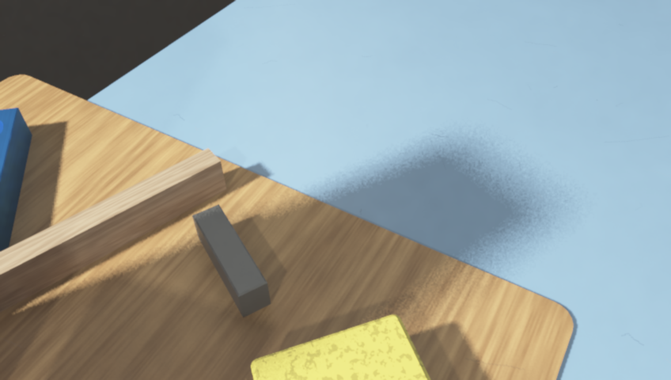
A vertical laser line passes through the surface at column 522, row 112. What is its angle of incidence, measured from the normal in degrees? about 0°
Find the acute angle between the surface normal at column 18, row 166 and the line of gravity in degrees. about 90°
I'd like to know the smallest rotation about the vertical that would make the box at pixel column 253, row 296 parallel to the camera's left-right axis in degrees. about 59°
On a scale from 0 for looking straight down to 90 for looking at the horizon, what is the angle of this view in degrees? about 43°
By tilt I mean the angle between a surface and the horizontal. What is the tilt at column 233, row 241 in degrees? about 0°
